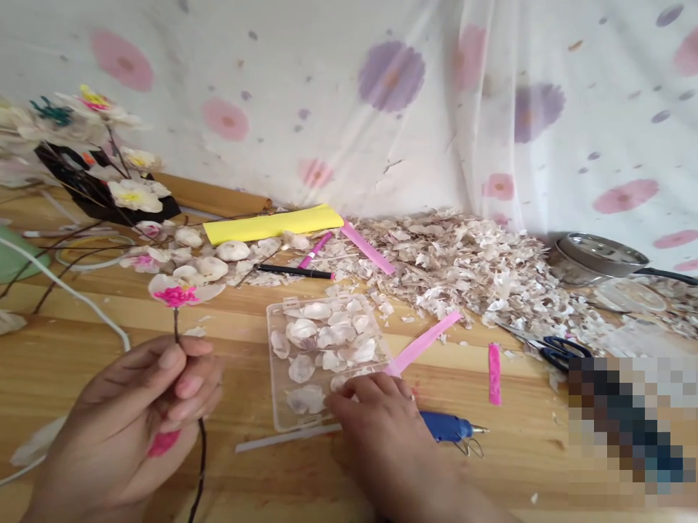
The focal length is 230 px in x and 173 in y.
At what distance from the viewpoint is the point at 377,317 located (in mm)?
363

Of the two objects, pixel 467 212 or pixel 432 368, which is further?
pixel 467 212

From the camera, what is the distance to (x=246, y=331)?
1.035 ft

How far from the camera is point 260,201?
0.515 m

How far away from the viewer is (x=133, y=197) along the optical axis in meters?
0.318

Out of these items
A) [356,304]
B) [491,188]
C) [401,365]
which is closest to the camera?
[401,365]

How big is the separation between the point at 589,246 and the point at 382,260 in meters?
0.520

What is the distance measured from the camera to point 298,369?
279 millimetres

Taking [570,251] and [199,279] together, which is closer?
[199,279]

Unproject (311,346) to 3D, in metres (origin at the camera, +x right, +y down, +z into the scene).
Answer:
(-0.049, 0.149, 0.303)

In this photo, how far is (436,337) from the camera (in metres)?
0.352

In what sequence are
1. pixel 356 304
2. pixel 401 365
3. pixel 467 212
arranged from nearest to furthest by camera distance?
pixel 401 365
pixel 356 304
pixel 467 212

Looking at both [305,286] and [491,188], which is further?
[491,188]

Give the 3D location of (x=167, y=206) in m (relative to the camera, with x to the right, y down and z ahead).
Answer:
(-0.335, -0.136, 0.445)

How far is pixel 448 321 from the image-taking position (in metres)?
0.374

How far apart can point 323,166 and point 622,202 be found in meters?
0.621

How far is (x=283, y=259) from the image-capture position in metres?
0.430

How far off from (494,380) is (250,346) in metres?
0.347

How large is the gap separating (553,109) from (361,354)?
548 mm

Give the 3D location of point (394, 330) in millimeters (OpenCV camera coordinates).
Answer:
(71, 143, 352)

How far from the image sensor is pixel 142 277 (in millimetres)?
344

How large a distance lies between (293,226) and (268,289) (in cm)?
18.5

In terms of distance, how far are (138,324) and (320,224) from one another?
0.349 metres
